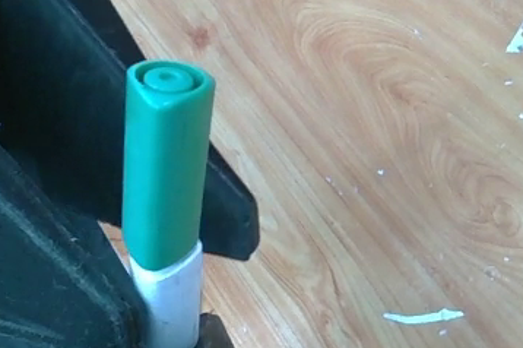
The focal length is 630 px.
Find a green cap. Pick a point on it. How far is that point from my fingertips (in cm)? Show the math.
Where the fingertips would meet: pixel (171, 330), depth ≈ 14.9 cm
Green cap: pixel (170, 89), depth ≈ 8.2 cm
Ahead = object depth - fingertip depth = 8.2 - 14.9 = -6.7 cm
Right of the fingertips ≈ 0.2 cm
Down from the fingertips ≈ -4.0 cm
Total distance = √(ahead² + right² + down²) = √((-6.7)² + 0.2² + (-4.0)²) = 7.8 cm
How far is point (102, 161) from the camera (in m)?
0.14
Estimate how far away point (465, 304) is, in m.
0.28
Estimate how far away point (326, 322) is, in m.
0.30
